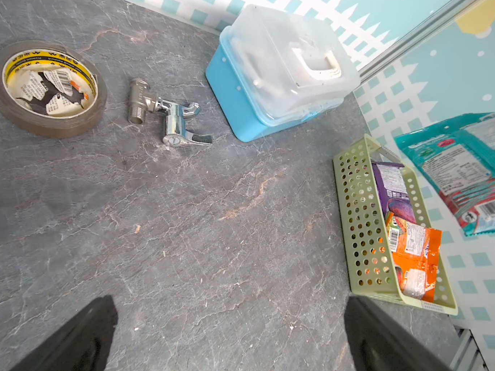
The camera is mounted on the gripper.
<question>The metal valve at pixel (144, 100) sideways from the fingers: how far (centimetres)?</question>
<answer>left 10.2</answer>
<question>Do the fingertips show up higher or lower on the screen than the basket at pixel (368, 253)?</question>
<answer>Lower.</answer>
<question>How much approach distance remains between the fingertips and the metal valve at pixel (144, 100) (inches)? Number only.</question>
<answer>9.9</answer>
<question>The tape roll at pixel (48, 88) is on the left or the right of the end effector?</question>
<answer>left</answer>
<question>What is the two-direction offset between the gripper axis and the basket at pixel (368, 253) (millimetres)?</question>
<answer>right 242, down 208</answer>
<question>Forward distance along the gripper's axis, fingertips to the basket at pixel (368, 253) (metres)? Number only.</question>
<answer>0.249</answer>
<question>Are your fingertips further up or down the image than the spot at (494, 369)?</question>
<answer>Up.</answer>
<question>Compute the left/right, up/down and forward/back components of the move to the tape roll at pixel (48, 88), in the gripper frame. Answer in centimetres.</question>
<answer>left 18.7, up 5.0, forward 20.3</answer>
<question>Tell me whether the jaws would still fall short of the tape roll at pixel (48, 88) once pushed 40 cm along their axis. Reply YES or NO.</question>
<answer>NO.</answer>
